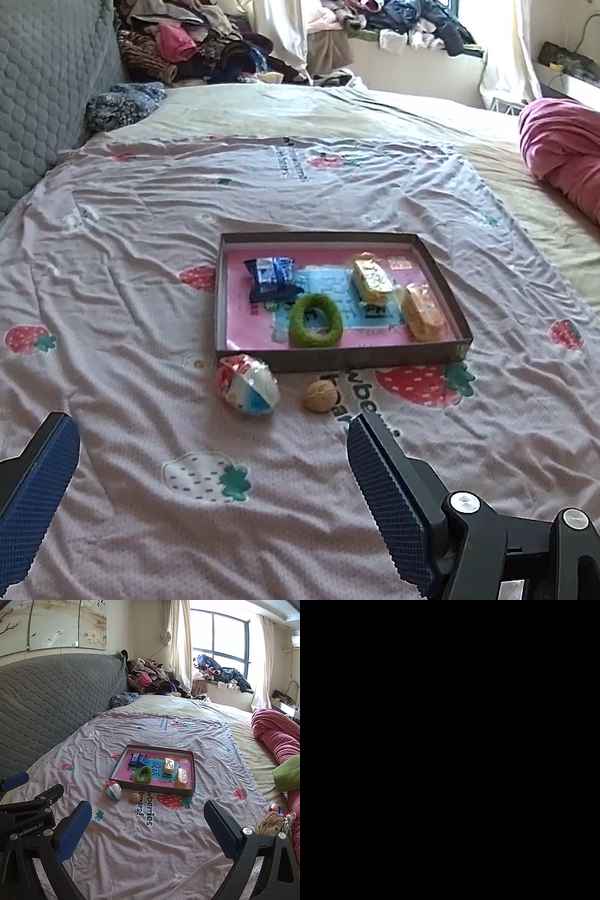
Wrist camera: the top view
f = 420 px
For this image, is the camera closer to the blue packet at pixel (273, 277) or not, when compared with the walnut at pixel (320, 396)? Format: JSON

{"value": false}

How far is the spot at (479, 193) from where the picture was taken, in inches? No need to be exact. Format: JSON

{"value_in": 33}

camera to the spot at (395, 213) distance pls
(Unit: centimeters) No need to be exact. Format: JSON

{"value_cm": 71}

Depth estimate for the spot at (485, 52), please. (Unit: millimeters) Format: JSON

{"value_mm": 2548}

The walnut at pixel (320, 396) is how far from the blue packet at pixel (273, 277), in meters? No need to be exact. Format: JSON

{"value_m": 0.18}

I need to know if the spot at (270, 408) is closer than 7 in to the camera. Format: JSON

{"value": false}

